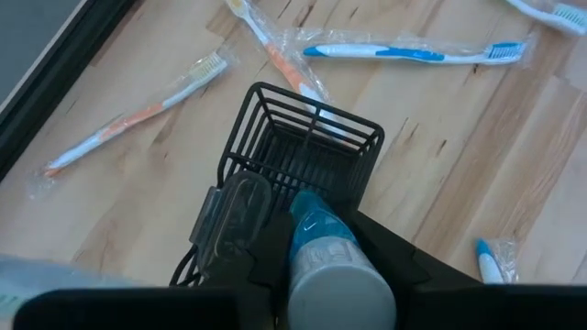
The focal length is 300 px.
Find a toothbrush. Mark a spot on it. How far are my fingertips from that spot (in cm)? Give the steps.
Where the fingertips would meet: pixel (322, 219), depth ≈ 11.0 cm
Toothbrush: pixel (211, 65), depth ≈ 25.5 cm
Forward = object depth − fingertip depth = 25.5 − 11.0 = 14.5 cm
Right of the fingertips ≈ -8.2 cm
Down from the fingertips ≈ -10.7 cm
Straight-line distance = √(forward² + right² + down²) = √(14.5² + (-8.2)² + (-10.7)²) = 19.8 cm
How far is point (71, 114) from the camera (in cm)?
26.2
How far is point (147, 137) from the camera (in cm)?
25.7
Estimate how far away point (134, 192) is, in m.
0.251
